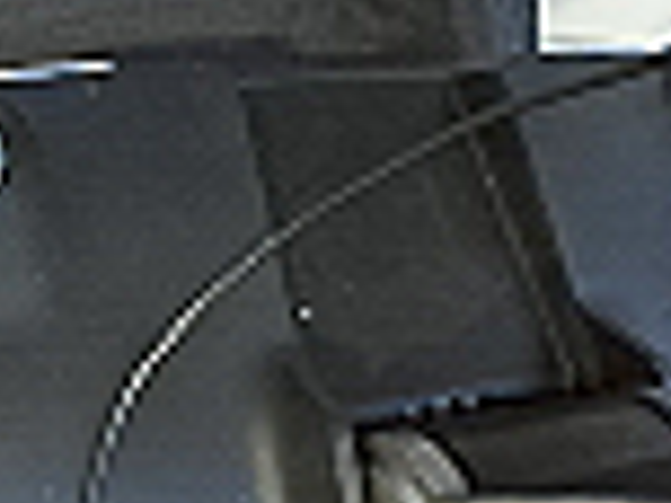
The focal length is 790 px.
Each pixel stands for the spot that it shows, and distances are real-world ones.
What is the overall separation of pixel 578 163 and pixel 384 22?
0.374 meters

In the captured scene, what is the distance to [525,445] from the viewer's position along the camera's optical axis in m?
0.382

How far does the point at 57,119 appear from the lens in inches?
17.32

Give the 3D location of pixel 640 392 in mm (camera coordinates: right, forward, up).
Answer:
(161, 438, -76)

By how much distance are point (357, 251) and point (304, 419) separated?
0.138m

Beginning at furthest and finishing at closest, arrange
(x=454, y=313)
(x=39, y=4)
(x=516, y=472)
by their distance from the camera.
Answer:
(x=39, y=4) → (x=454, y=313) → (x=516, y=472)

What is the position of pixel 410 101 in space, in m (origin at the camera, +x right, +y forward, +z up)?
(0.053, 0.593, 0.109)

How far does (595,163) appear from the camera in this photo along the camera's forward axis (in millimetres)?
576

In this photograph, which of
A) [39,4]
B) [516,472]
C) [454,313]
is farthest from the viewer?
[39,4]

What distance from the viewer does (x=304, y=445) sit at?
0.406m

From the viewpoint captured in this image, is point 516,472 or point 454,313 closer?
point 516,472

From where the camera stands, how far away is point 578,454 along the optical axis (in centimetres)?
38.1

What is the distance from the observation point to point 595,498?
27.7 centimetres

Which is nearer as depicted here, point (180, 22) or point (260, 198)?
point (260, 198)

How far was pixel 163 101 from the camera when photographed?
1.543 feet

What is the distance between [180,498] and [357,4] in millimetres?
623

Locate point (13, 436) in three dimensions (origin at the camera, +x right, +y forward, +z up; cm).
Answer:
(-15.9, 37.1, -9.1)

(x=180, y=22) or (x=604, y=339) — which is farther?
(x=180, y=22)

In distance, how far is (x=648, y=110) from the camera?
610 mm

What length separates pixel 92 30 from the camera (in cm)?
74.3

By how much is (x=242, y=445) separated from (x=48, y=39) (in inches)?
19.11

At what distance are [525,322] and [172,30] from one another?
455 mm

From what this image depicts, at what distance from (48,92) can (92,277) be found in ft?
0.376
